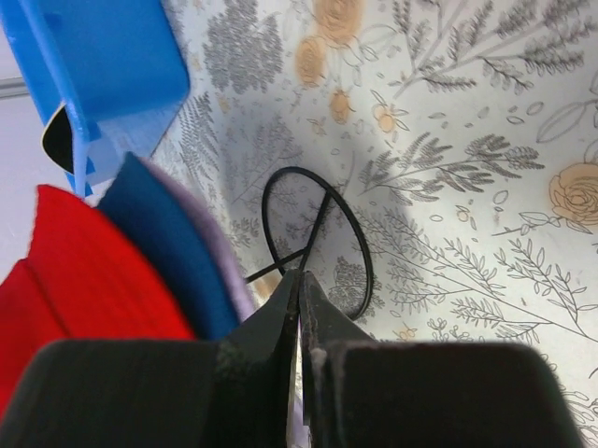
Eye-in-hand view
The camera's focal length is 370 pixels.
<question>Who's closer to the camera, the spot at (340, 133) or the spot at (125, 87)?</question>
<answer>the spot at (340, 133)</answer>
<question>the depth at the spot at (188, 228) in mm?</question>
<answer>174 millimeters</answer>
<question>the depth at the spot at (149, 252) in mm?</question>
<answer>183 millimeters</answer>
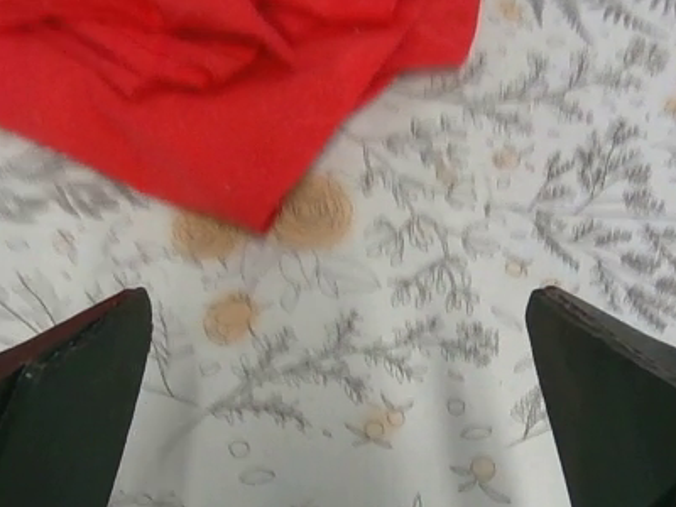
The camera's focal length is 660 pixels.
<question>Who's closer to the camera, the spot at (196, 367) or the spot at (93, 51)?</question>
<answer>the spot at (196, 367)</answer>
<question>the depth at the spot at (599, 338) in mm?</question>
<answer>112 millimeters</answer>
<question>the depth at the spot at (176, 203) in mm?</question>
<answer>270 millimeters</answer>
